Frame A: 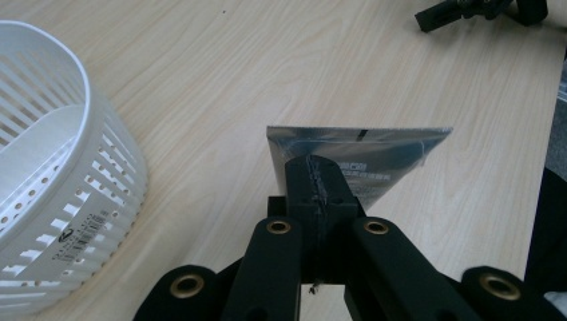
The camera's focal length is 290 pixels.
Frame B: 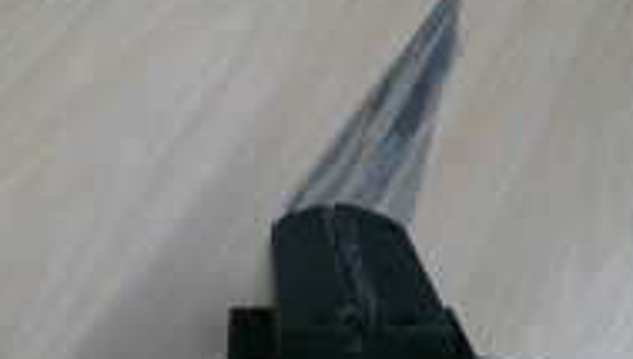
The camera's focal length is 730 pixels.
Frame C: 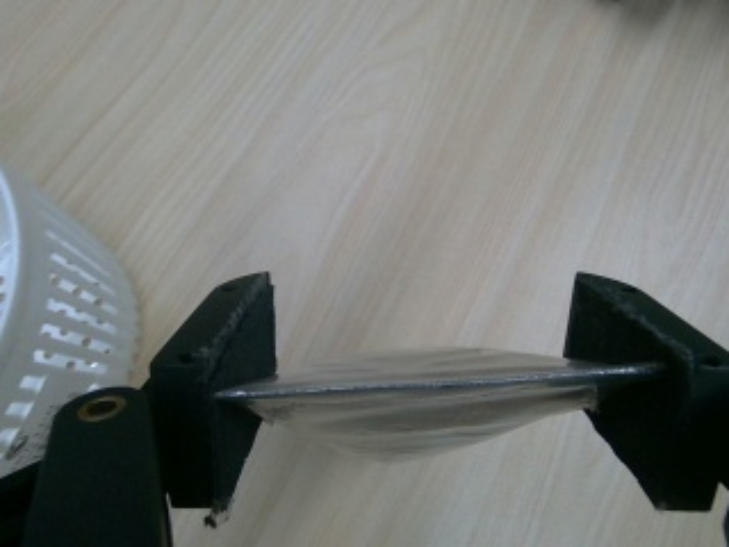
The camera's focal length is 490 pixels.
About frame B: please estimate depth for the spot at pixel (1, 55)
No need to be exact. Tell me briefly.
0.28 m or so.

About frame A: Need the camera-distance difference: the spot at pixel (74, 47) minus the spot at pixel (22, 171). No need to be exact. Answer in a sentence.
The gap is 0.07 m.

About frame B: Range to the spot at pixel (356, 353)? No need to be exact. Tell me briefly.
Maybe 0.08 m.

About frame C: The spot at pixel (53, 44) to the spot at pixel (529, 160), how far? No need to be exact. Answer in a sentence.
It's about 0.27 m.

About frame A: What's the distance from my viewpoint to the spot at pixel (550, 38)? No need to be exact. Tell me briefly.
0.33 m from the camera.

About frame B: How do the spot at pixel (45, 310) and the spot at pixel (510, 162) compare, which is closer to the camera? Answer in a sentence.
I'd say the spot at pixel (45, 310).

